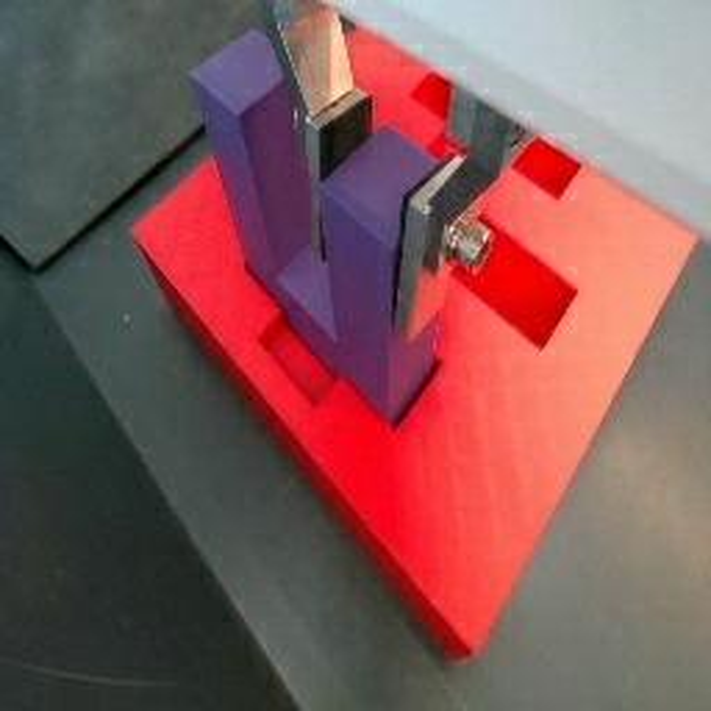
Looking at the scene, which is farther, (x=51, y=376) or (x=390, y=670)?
(x=51, y=376)

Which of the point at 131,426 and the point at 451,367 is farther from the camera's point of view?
the point at 131,426

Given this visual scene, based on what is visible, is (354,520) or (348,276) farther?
(354,520)

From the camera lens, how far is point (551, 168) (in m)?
0.263

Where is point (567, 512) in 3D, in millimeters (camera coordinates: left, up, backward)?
(-113, -59, -222)

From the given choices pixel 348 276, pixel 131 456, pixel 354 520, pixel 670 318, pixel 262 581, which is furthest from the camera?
pixel 670 318

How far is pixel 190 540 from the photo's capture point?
0.744ft

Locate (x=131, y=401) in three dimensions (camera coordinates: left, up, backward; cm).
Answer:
(13.0, -1.9, -26.1)

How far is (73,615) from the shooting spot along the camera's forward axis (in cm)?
13.8

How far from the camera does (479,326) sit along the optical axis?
0.674 feet

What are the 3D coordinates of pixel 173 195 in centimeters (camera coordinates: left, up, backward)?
(10.0, 7.0, -24.9)

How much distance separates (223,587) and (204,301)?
0.108m

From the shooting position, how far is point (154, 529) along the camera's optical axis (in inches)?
8.21

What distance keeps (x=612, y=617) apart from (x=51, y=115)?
40.5 centimetres

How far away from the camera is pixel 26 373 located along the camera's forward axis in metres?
0.214

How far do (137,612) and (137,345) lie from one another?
149mm

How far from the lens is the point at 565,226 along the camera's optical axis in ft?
0.739

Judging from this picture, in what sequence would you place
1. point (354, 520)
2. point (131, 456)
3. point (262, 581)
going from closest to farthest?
point (354, 520) < point (262, 581) < point (131, 456)

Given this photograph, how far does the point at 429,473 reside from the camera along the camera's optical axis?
0.590ft

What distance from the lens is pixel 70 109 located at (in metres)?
0.302

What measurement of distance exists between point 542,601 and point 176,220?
0.790ft

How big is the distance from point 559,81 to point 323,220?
3.32 inches

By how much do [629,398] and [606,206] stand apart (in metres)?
0.082
